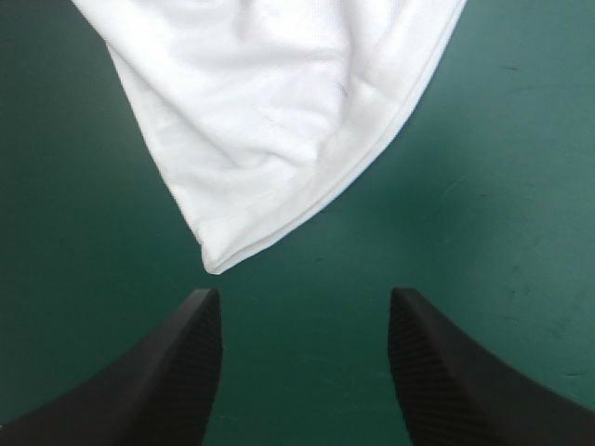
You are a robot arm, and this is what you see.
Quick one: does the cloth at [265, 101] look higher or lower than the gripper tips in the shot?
higher
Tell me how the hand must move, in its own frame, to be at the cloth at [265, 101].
left by 1.7 cm / up by 3.9 cm / forward by 13.0 cm
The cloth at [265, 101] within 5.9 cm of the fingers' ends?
no
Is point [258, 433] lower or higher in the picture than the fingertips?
lower
